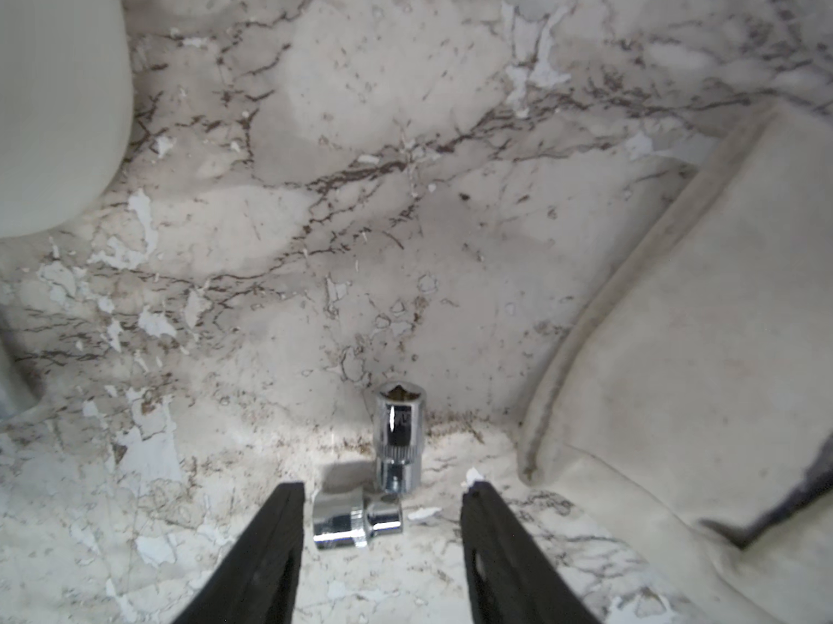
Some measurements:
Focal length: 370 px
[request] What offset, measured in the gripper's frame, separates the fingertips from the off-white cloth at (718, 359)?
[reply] Right by 0.11 m, up by 0.02 m, forward by 0.03 m.
